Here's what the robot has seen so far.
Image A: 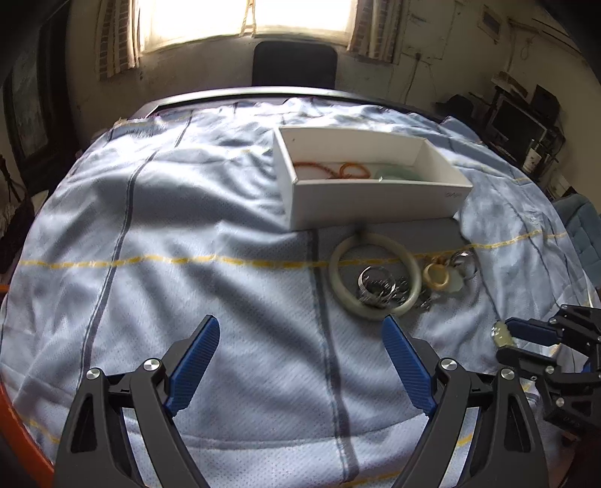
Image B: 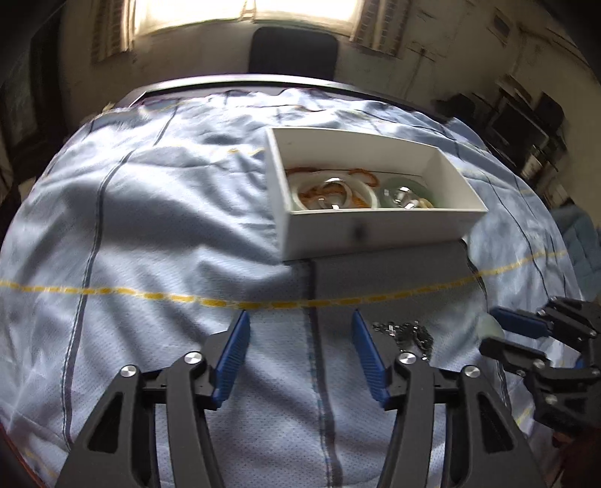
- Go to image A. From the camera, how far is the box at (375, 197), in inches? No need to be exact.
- 7 inches.
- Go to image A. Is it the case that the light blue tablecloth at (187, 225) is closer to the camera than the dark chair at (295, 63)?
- Yes.
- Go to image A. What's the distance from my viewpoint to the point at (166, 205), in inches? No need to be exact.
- 7 inches.
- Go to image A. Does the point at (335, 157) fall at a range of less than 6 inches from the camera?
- No.
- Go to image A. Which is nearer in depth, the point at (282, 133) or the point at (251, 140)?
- The point at (282, 133).
